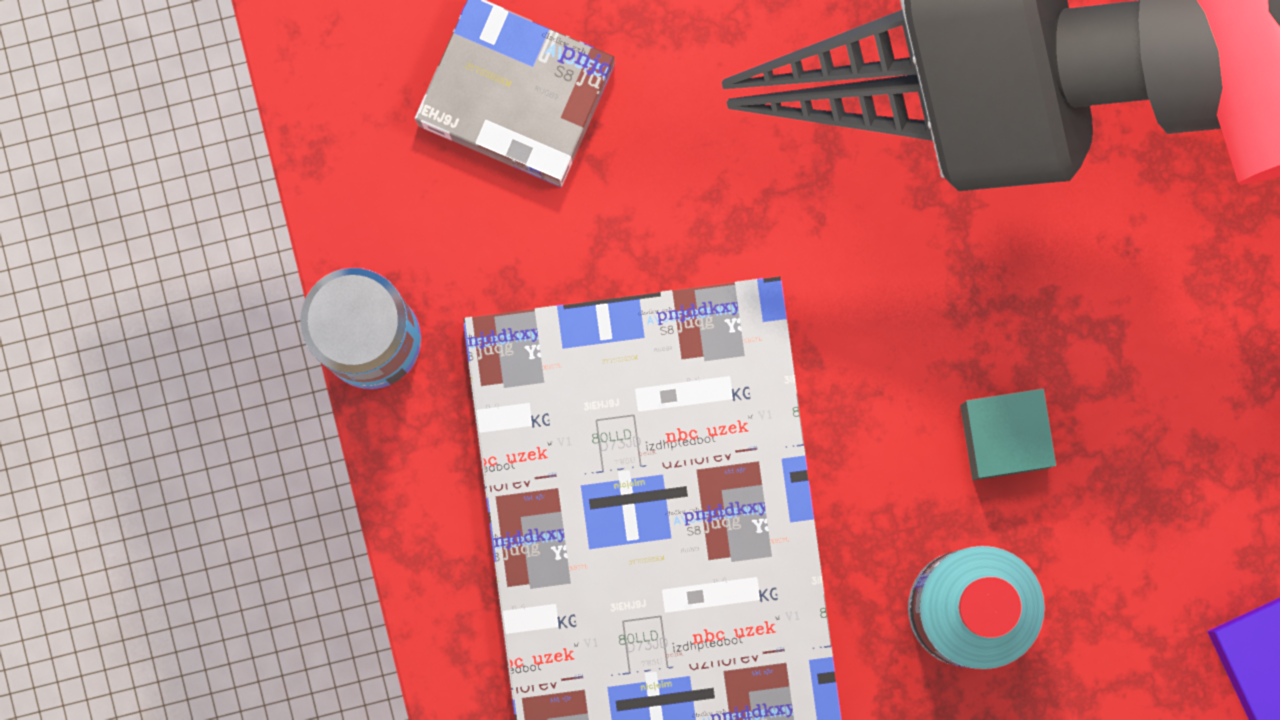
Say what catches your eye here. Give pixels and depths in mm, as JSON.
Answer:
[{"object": "can", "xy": [360, 328], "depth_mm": 1896}, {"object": "box", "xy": [515, 90], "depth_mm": 2008}]

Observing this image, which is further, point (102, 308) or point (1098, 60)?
point (102, 308)

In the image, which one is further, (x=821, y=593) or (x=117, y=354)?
(x=117, y=354)

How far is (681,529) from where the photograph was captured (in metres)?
2.00

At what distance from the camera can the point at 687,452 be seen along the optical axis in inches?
78.89

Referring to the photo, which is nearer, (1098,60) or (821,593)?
(1098,60)

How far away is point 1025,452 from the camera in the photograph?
198.5 cm

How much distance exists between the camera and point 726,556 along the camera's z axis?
78.74 inches

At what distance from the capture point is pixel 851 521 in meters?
2.02

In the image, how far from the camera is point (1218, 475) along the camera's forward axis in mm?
2024

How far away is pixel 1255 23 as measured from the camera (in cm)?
170.5

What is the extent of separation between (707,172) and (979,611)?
306 millimetres

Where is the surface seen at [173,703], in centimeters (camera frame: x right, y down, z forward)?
(-32.7, 24.1, 266.0)

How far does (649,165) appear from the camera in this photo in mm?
2036

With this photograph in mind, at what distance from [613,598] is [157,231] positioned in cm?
78.9

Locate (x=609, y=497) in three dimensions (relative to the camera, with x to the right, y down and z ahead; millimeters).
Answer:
(-16, 72, 2002)

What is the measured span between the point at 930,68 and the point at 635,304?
28.7 cm

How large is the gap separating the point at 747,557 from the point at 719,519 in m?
0.03
